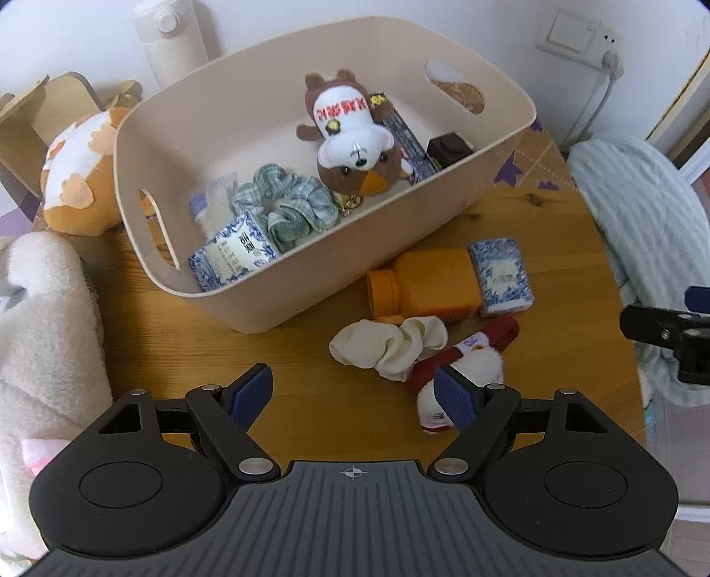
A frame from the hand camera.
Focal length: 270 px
1. Give a pixel on a cream scrunchie, and its distance along the optical axis in meters.
(390, 346), 0.203 meters
2. What's the camera depth reading for the blue-white box at (230, 257)? [meters]
roughly 0.185 meters
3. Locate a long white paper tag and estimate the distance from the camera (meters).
not found
4. Need depth of the point at (257, 398) from the camera. [meters]
roughly 0.107 meters
